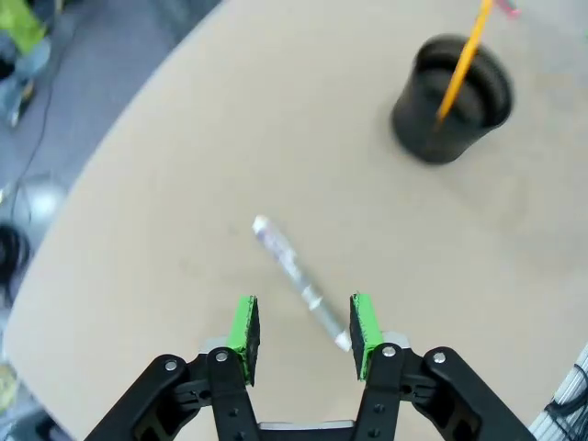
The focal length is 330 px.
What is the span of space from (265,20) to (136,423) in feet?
1.226

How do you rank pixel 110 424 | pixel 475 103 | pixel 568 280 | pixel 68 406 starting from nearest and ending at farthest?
pixel 110 424 → pixel 475 103 → pixel 568 280 → pixel 68 406

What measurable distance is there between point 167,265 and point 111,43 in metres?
1.466

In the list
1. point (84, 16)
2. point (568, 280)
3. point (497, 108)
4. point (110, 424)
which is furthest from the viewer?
point (84, 16)

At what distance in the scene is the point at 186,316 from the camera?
302 mm

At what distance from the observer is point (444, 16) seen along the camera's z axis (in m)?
0.303

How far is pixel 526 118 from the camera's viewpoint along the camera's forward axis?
285 mm

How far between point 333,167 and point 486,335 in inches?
8.76

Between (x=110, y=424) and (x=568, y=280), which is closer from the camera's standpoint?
(x=110, y=424)

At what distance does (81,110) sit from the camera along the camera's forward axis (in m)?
1.199

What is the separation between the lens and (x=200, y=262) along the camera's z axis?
304mm

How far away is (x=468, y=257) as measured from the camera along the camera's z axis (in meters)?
0.282

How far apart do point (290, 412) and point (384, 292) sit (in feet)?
0.482

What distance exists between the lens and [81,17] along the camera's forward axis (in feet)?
4.164

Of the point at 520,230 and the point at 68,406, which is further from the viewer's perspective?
the point at 68,406

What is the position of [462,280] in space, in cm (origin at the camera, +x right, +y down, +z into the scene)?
(15.8, 5.2, 28.1)

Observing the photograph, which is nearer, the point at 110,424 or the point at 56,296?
the point at 110,424

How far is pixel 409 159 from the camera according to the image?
294mm

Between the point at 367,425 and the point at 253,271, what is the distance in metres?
0.234

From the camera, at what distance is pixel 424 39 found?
30.3cm

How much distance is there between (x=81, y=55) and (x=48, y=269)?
4.829 ft

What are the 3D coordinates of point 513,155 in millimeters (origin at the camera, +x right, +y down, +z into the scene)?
(224, -71, 284)

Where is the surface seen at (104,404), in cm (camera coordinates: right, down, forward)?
(-22.2, 21.1, 30.6)
